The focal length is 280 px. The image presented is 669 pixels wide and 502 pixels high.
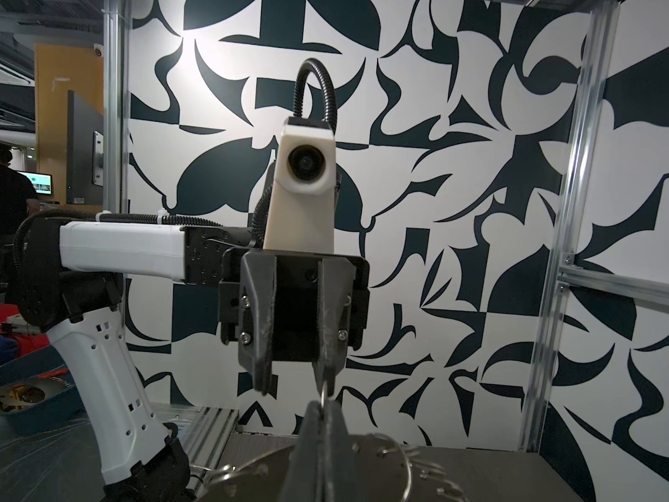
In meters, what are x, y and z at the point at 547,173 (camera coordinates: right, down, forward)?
(0.494, -0.168, 0.678)

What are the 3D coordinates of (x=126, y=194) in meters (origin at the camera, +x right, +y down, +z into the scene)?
(-0.480, -0.123, 0.630)

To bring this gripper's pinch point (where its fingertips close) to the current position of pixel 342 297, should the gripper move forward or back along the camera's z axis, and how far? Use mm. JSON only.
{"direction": "forward", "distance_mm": 55}

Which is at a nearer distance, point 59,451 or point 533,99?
point 59,451

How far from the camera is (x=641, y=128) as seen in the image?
554 millimetres

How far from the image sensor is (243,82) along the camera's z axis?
0.621 metres

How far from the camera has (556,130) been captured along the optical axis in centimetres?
67.0

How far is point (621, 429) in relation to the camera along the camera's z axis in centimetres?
53.6

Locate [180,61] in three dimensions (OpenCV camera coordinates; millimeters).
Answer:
(-342, -392, 611)

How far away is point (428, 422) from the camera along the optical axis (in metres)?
0.719

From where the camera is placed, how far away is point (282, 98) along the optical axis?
62.9cm

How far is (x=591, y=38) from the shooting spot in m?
0.649

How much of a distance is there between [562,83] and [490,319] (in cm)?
53.2

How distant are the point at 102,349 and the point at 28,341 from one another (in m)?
1.062

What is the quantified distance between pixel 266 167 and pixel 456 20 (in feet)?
1.706

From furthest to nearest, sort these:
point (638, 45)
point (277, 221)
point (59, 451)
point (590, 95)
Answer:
point (590, 95) → point (638, 45) → point (59, 451) → point (277, 221)

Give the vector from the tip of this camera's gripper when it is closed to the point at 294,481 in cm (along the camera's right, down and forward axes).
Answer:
(-0.4, -0.4, -3.3)

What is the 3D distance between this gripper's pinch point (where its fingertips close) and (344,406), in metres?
0.689

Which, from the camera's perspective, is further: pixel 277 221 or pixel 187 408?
pixel 187 408

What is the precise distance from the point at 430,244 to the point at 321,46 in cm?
48.5

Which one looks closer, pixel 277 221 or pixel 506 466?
pixel 277 221

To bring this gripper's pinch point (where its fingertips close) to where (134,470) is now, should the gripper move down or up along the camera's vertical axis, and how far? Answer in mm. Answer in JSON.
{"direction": "down", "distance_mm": 200}

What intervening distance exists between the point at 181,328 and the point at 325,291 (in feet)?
2.129

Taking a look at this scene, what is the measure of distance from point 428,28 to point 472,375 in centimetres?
76.8

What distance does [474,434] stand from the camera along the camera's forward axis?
0.727 metres

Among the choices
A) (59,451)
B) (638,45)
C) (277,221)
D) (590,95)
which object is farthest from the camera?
(590,95)

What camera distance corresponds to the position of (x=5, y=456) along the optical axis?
1.579ft
